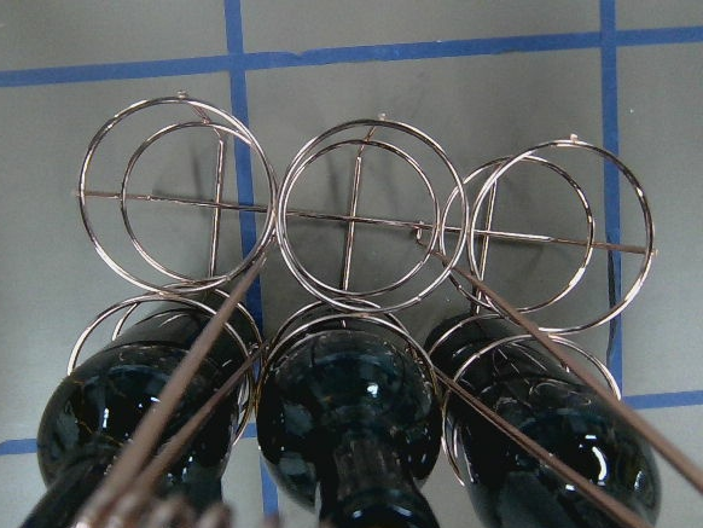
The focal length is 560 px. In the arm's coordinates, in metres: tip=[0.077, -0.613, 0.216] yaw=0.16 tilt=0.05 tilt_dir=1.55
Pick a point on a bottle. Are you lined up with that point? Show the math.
Bottle: at (94, 411)
Where the gripper would land: (361, 496)
Error right in the picture ≈ -0.088 m
Error up in the picture ≈ 0.017 m
Picture right, in the arm's axes = (cos(yaw), sin(yaw)) = (cos(0.16), sin(0.16)) = (0.987, 0.159)
Picture up, in the arm's axes = (-sin(yaw), cos(yaw)) = (-0.159, 0.987)
Move = error right × picture right + error up × picture up = -0.088 × (0.987, 0.159) + 0.017 × (-0.159, 0.987) = (-0.090, 0.003) m
Target = tip + move = (0.077, -0.613) + (-0.090, 0.003) = (-0.013, -0.610) m
Length of the move = √((-0.090)² + 0.003²) = 0.090 m
Lined up (within 0.02 m)? 0.090 ≥ 0.02, so no
